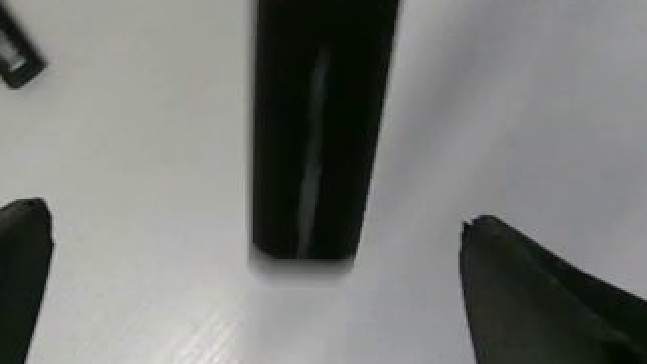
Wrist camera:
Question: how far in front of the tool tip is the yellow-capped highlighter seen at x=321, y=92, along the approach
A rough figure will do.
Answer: approx. 0.02 meters

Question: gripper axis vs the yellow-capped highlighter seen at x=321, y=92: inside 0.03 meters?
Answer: yes

